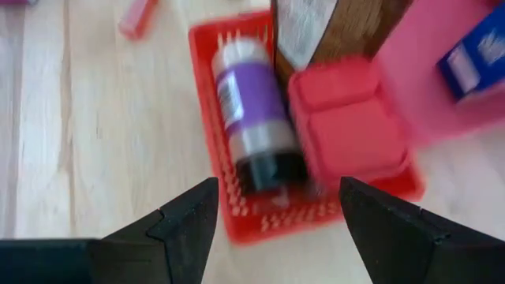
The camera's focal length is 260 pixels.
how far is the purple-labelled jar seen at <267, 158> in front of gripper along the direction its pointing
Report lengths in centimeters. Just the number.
5.1
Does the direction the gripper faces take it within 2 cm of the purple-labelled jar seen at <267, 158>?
yes
